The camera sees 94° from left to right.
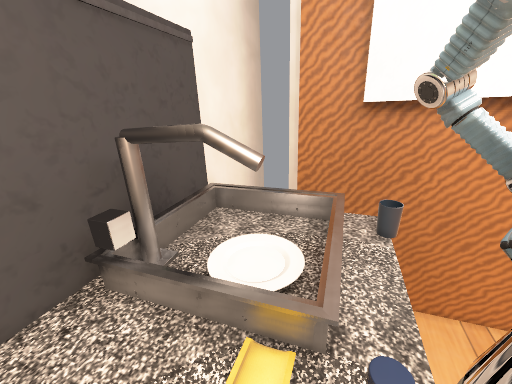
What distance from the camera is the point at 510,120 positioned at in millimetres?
1095

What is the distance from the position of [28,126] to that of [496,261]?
2.010m

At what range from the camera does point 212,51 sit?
3.979 ft

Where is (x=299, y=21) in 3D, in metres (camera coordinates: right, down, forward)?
(0.244, -0.955, 1.340)

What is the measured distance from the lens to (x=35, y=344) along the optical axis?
1.480 ft

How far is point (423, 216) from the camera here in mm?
1356

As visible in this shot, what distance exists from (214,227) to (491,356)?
2.385 feet

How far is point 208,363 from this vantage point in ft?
1.330

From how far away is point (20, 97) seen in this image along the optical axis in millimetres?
451

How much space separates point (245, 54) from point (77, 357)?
5.551 feet

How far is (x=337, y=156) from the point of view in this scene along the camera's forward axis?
1407mm

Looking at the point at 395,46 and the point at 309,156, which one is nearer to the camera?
the point at 395,46

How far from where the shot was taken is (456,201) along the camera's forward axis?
1.276m

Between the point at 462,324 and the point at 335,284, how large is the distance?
5.400 ft

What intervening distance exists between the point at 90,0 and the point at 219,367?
2.665ft

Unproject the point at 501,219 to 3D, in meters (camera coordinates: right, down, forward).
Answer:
(1.265, 0.142, 1.234)

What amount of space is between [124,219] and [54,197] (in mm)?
151

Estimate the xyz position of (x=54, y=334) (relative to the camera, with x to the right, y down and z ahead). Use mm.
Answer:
(-396, 280, 470)

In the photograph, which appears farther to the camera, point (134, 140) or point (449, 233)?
point (449, 233)

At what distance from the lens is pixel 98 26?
0.576 metres

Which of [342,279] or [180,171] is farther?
[180,171]

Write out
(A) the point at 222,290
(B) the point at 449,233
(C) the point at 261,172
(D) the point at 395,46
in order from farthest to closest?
(C) the point at 261,172, (B) the point at 449,233, (D) the point at 395,46, (A) the point at 222,290

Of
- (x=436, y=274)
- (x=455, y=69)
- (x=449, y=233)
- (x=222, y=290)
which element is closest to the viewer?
(x=222, y=290)
